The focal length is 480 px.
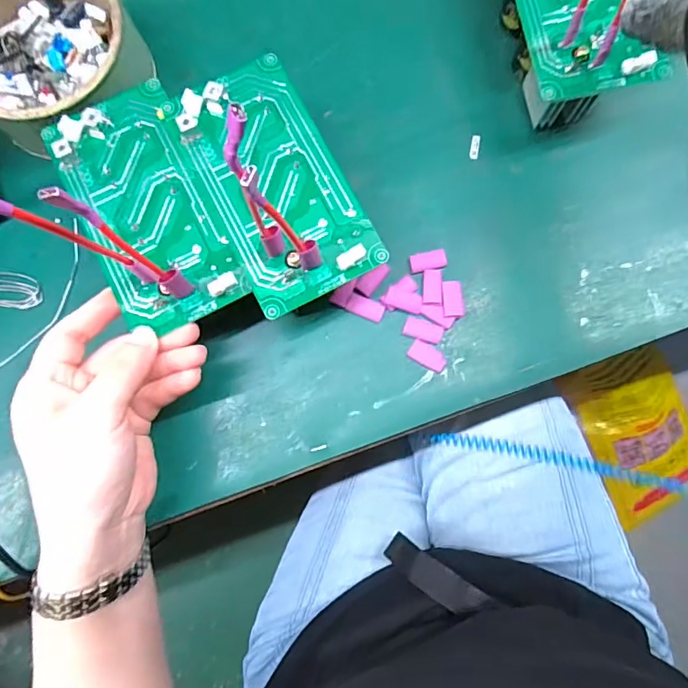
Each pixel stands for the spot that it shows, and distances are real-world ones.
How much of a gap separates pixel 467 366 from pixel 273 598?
1.044ft

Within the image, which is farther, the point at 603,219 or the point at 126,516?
the point at 603,219

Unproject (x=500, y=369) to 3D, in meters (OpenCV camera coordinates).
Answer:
(0.102, 0.017, 0.311)

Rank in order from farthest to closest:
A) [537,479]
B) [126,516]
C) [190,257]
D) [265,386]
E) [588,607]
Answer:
[537,479] > [588,607] > [265,386] > [190,257] > [126,516]

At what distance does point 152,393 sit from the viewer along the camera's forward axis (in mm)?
279

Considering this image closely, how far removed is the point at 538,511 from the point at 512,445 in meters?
0.063

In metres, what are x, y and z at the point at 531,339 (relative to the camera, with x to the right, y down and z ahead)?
(0.125, -0.003, 0.317)

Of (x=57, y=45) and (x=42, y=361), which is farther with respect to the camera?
(x=57, y=45)

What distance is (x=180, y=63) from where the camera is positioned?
355mm

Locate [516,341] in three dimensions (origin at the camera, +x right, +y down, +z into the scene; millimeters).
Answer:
(114, -2, 316)

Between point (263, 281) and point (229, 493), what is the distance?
139 millimetres

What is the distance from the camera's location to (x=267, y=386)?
32.2 cm

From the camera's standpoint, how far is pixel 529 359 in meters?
0.313

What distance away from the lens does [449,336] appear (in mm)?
316

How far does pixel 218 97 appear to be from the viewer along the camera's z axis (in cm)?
29.1

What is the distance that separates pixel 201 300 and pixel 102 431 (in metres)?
0.089

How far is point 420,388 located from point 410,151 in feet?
0.560

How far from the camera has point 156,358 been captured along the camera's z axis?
10.65 inches

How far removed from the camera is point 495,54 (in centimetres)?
35.3

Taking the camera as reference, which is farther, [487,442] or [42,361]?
[487,442]

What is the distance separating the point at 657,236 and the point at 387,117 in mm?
204

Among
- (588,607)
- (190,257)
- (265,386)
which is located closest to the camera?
(190,257)

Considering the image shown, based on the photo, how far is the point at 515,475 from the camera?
1.427 ft
